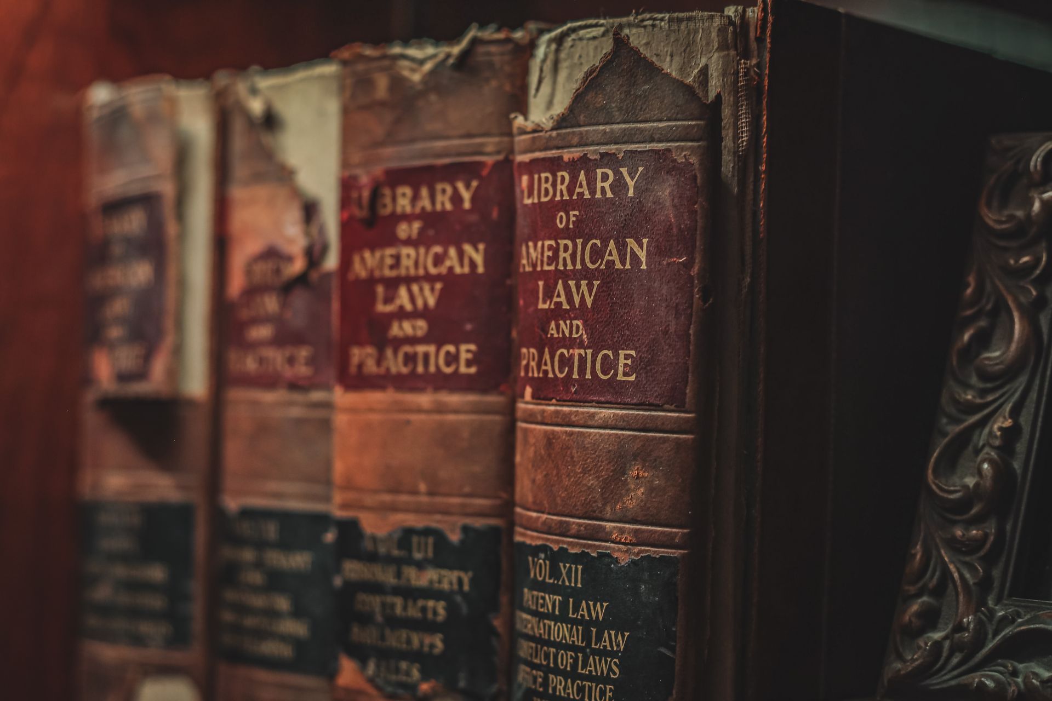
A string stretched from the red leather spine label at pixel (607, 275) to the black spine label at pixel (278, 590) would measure 0.169 m.
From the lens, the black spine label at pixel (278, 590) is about 0.566 m away.
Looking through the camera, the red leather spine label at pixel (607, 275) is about 0.468 m away.
